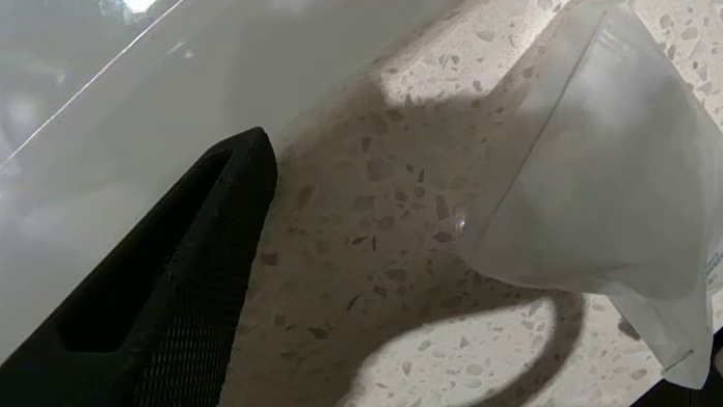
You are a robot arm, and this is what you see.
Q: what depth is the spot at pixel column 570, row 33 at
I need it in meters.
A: 0.139
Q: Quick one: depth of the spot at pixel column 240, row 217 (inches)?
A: 4.6
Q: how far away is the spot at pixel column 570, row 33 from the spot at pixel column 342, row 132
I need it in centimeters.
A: 5.3
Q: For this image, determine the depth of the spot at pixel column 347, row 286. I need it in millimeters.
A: 153
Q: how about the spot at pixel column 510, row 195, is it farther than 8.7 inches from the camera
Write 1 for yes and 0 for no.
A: 0
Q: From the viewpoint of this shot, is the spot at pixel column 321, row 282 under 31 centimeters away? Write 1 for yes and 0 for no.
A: 1
